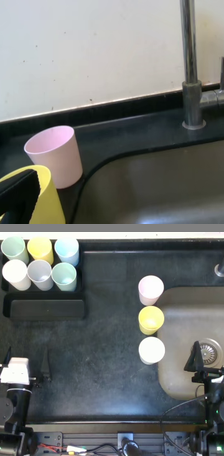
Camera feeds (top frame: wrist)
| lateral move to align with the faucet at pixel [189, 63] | 9.1 centimeters right |
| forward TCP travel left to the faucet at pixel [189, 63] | 30.6 centimeters |
